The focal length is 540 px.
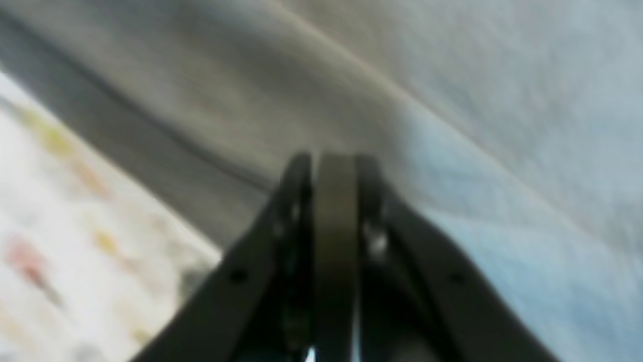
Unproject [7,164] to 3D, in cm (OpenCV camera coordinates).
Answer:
(-11.3, -0.5, 19.8)

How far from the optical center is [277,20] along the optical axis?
7.65 inches

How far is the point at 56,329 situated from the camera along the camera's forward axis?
0.20m

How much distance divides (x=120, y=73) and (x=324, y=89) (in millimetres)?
72

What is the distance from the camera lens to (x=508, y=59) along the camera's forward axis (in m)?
0.19

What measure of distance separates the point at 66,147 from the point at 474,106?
0.477 ft

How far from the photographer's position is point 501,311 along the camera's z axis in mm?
73

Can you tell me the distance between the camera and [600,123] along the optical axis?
18.6 cm

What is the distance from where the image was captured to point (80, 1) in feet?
0.65

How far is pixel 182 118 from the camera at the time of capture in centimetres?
19.5

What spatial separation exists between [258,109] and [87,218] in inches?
2.87

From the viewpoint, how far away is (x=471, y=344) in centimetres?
6.6

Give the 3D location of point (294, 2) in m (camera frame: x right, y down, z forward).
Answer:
(-0.009, -0.061, 0.194)

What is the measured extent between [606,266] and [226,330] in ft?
0.52

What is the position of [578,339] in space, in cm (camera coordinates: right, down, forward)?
(9.0, 5.5, 17.9)

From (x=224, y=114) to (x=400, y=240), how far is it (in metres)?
0.12

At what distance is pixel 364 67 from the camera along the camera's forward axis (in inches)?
7.49

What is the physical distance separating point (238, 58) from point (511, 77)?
9.6cm
